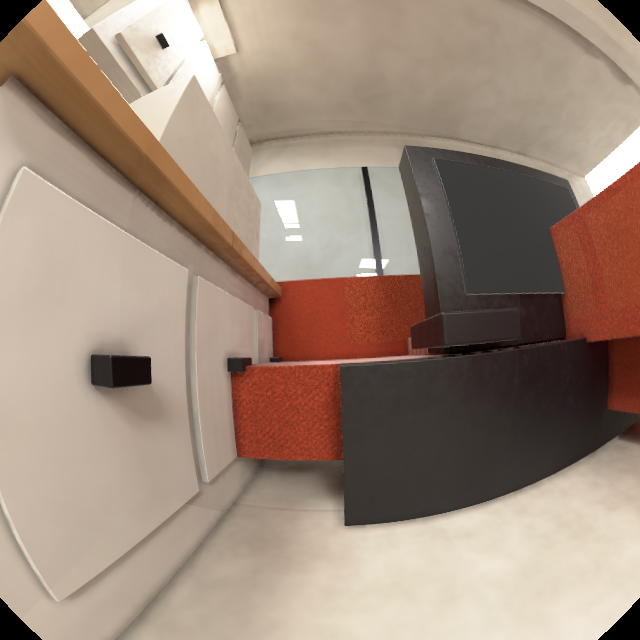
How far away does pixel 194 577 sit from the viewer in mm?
328

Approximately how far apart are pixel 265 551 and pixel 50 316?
0.722 metres

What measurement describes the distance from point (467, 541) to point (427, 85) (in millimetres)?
3404

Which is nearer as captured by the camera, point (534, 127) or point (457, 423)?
point (457, 423)

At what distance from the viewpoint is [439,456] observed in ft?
2.018

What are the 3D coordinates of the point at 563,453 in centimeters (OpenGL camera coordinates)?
(93.0, -51.0, -55.6)

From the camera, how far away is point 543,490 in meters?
0.493

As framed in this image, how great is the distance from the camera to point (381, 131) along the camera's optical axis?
2.503 m

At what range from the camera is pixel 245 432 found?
0.813 meters

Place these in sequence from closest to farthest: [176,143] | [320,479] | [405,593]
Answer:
[405,593] < [176,143] < [320,479]

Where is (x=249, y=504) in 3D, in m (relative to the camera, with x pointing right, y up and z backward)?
(-0.255, -0.668, -0.732)

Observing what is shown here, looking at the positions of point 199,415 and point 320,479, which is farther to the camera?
point 320,479

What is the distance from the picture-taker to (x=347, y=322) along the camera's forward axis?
4.732 ft

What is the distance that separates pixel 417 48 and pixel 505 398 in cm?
285.8

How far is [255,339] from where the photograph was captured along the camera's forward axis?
1.183 metres

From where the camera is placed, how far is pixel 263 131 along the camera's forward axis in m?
2.453

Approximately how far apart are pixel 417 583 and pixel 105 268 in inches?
35.14

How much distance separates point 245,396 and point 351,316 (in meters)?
0.806

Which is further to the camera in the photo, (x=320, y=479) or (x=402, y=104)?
(x=402, y=104)

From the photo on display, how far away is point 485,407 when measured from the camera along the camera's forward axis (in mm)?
623

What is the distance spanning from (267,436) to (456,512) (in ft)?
2.279

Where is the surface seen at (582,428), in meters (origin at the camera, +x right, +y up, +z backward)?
(1.046, -0.432, -0.558)

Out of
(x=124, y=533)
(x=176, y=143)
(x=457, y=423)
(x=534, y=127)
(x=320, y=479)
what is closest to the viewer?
(x=124, y=533)
